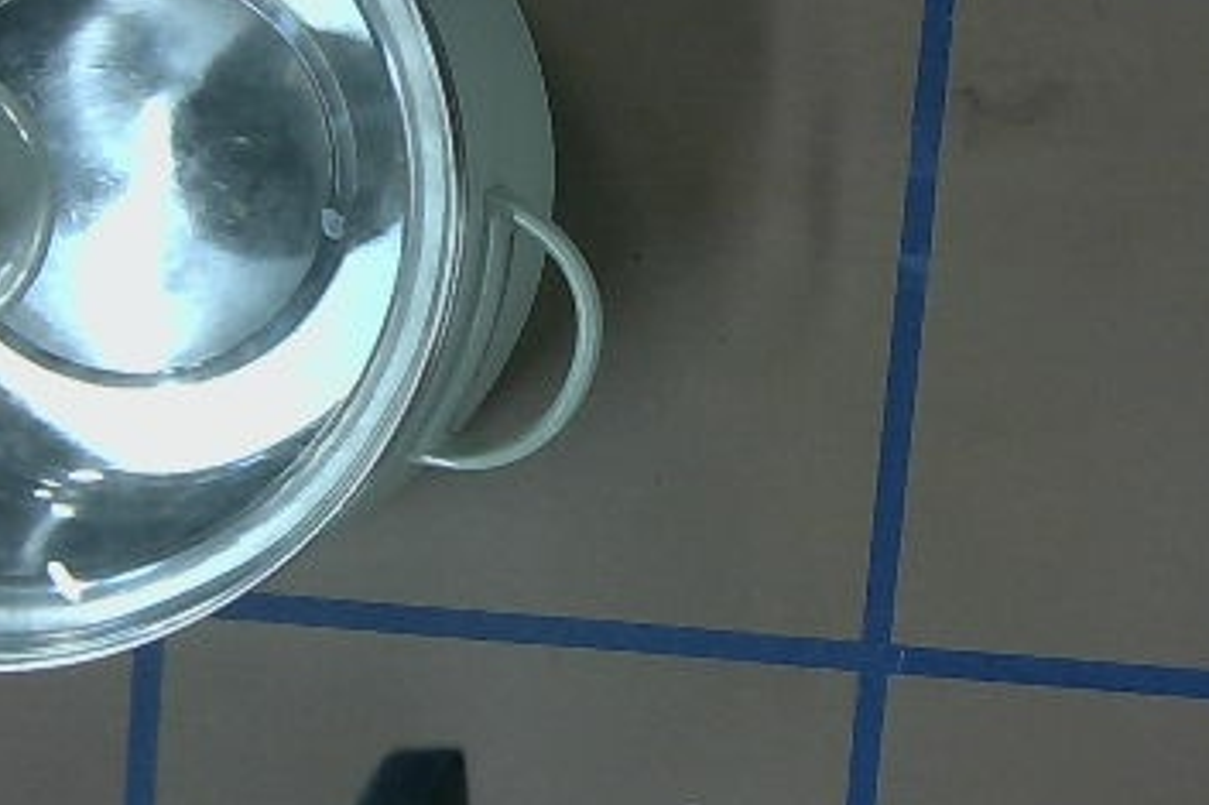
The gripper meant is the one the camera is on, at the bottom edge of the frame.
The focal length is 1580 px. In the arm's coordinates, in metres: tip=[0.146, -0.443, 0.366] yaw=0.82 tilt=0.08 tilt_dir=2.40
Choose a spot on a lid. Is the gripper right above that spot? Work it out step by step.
Lid: pixel (87, 152)
Where the gripper would land: (864, 341)
Error right in the picture ≈ -0.216 m
Error up in the picture ≈ 0.065 m
Picture right, in the arm's axes = (cos(yaw), sin(yaw)) = (cos(0.82), sin(0.82)) = (0.682, 0.731)
Picture up, in the arm's axes = (-sin(yaw), cos(yaw)) = (-0.731, 0.682)
Move = error right × picture right + error up × picture up = -0.216 × (0.682, 0.731) + 0.065 × (-0.731, 0.682) = (-0.195, -0.114) m
Target = tip + move = (0.146, -0.443) + (-0.195, -0.114) = (-0.049, -0.557) m
Distance to move = √((-0.195)² + (-0.114)²) = 0.226 m
Lined up (within 0.02 m)? 0.226 ≥ 0.02, so no
